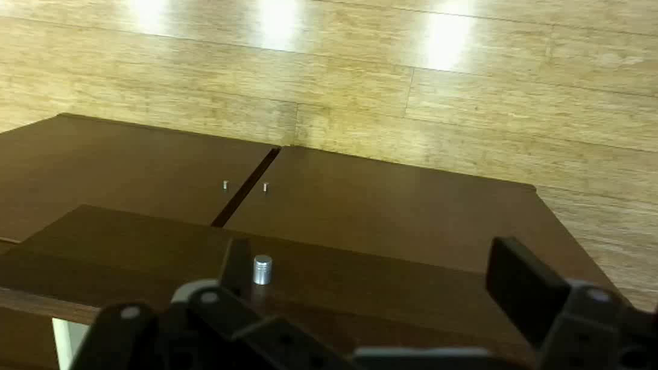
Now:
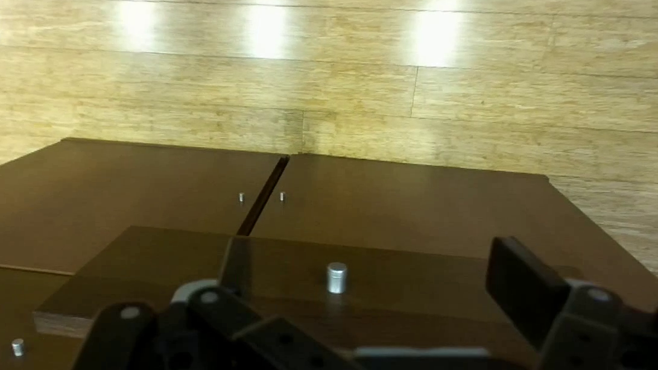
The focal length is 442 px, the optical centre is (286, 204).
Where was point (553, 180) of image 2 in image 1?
[540, 191]
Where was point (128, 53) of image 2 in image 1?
[128, 33]
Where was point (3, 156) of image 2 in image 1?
[0, 127]
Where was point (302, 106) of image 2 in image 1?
[297, 99]
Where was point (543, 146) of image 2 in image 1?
[533, 156]
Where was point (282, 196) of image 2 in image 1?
[265, 187]
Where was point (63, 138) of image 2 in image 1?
[59, 113]
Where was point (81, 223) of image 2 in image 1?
[63, 198]
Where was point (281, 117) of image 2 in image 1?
[275, 108]
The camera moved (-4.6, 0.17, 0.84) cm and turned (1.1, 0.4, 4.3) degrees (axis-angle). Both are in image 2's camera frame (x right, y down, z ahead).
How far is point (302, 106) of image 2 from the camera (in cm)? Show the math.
In image 1: (297, 99)
Lens distortion: small
With the camera's turn undone = (297, 99) rotated by (-1.1, -0.4, -4.3) degrees = (286, 108)
Disparity in x = 286 - 302 = -16 px
Pixels from centre = 286 - 286 = 0 px
Depth = (focal length × move right - pixels from centre × move ahead) / disparity = (442 × (-4.6) - 0 × 0.84) / (-16) = (-2033.2 - 0) / (-16) = -2033.2 / (-16) = 127.1 cm
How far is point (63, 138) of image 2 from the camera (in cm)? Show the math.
In image 1: (59, 113)
Lens distortion: small
With the camera's turn undone = (59, 113) rotated by (-1.1, -0.4, -4.3) degrees = (50, 139)
Disparity in x = 50 - 63 = -13 px
Pixels from centre = 50 - 286 = -236 px
Depth = (focal length × move right - pixels from centre × move ahead) / disparity = (442 × (-4.6) - (-236) × 0.84) / (-13) = (-2033.2 - (-198.24)) / (-13) = -1834.96 / (-13) = 141.2 cm
